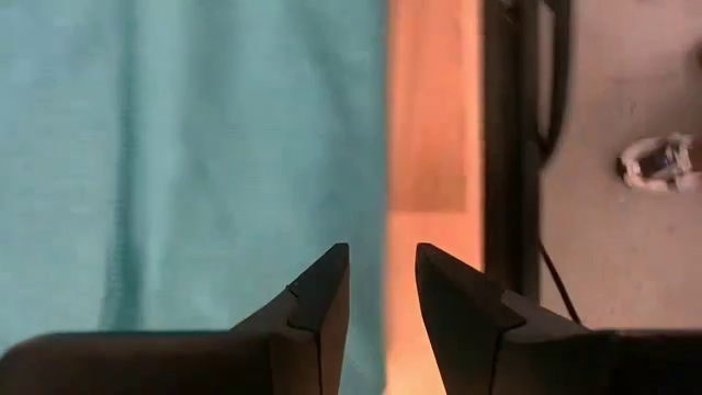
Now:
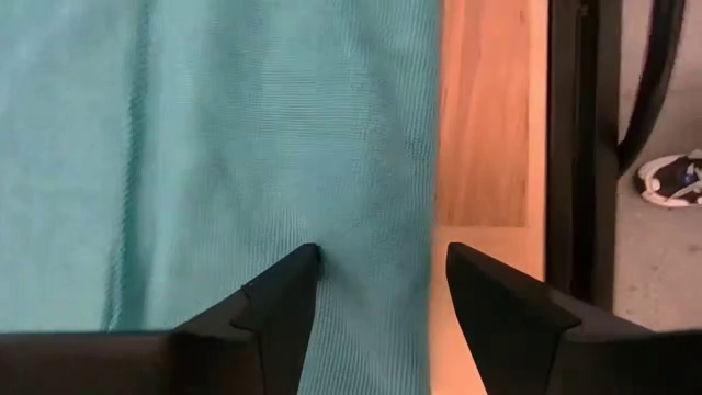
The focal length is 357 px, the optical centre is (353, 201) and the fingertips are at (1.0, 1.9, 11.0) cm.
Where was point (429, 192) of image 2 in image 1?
[383, 190]
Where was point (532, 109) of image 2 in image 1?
[469, 113]
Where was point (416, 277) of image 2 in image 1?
[372, 259]
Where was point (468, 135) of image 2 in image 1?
[415, 134]
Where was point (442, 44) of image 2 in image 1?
[389, 55]
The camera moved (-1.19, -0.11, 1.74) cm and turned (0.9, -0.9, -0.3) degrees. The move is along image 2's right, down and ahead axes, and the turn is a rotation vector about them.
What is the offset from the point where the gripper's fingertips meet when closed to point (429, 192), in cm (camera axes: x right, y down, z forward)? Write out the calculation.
Match in image 1: (383, 190)
Lens distortion: small
Without the rotation = (383, 190) rotated by (-0.9, 0.9, 0.3) degrees = (389, 196)
Shift in x = 389 - 429 = -40 px
Pixels from centre = 389 - 353 = 36 px
Depth = (focal length * move right - pixels from centre * move ahead) / shift = (357 * (-1.19) - 36 * 1.74) / (-40) = (-424.83 - 62.64) / (-40) = -487.47 / (-40) = 12.2 cm
Right of the camera = (x - centre x) * depth / focal length = (429 - 353) * 12.2 / 357 = 2.6 cm
Down from the camera = (y - centre y) * depth / focal length = (192 - 201) * 12.2 / 357 = -0.3 cm
Offset = (right, down, depth) - fingertips = (2.6, -0.3, 12.2) - (1.0, 1.9, 11.0) = (1.6, -2.2, 1.2) cm
Would the fingertips close on that exact spot? no
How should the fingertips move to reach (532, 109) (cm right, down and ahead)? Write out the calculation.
Match in image 1: (469, 113)
Lens distortion: small
Without the rotation = (469, 113) rotated by (-0.9, 0.9, 0.3) degrees = (475, 119)
Shift in x = 475 - 532 = -57 px
Pixels from centre = 475 - 353 = 122 px
Depth = (focal length * move right - pixels from centre * move ahead) / shift = (357 * (-1.19) - 122 * 1.74) / (-57) = (-424.83 - 212.28) / (-57) = -637.11 / (-57) = 11.2 cm
Right of the camera = (x - centre x) * depth / focal length = (532 - 353) * 11.2 / 357 = 5.6 cm
Down from the camera = (y - centre y) * depth / focal length = (109 - 201) * 11.2 / 357 = -2.9 cm
Offset = (right, down, depth) - fingertips = (5.6, -2.9, 11.2) - (1.0, 1.9, 11.0) = (4.6, -4.8, 0.2) cm
Would the fingertips close on that exact spot? no
